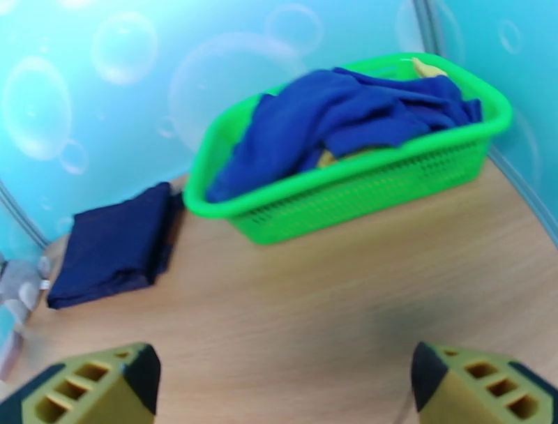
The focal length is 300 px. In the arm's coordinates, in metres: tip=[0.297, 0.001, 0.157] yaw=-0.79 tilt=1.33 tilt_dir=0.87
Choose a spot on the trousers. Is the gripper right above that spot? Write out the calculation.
Trousers: at (115, 244)
Going straight down, the gripper lands at: (353, 415)
Error right in the picture ≈ -0.327 m
Error up in the picture ≈ 0.242 m
Picture right, in the arm's axes = (cos(yaw), sin(yaw)) = (cos(-0.79), sin(-0.79)) = (0.704, -0.710)
Picture up, in the arm's axes = (-sin(yaw), cos(yaw)) = (0.710, 0.704)
Move = error right × picture right + error up × picture up = -0.327 × (0.704, -0.710) + 0.242 × (0.710, 0.704) = (-0.058, 0.403) m
Target = tip + move = (0.297, 0.001) + (-0.058, 0.403) = (0.239, 0.404) m
Length of the move = √((-0.058)² + 0.403²) = 0.407 m
Lined up (within 0.02 m)? 0.407 ≥ 0.02, so no
